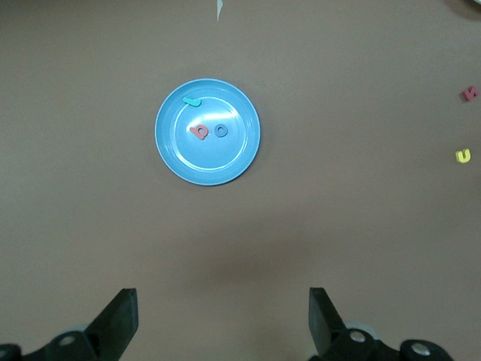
(1) I'm about to grab the blue plate. How wide is it (cm)? No need to be exact. Answer in a sentence.
Solution: From the image, the width of the blue plate is estimated at 20 centimeters.
(2) distance from camera to the blue plate (cm)? No need to be exact. Answer in a sentence.
Solution: The camera is separated from the blue plate by 56 centimeters.
